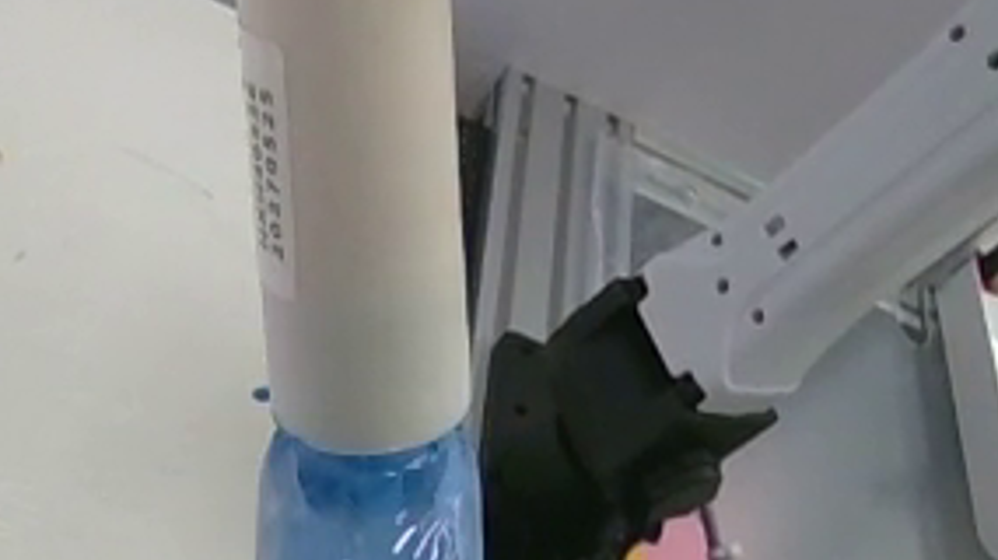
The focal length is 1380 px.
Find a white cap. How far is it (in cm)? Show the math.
Pixel: (355, 145)
Edge pixels: (252, 148), (451, 137)
Size in the image = sqrt((451 - 252)**2 + (148 - 137)**2) = 199 px
True size ~ 1.5 cm
Distance = focal length * true size / size in the image = 1380 * 1.5 / 199 = 10.4 cm
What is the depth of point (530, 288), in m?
0.742
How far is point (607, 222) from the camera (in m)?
0.798
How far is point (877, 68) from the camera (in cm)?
80.5
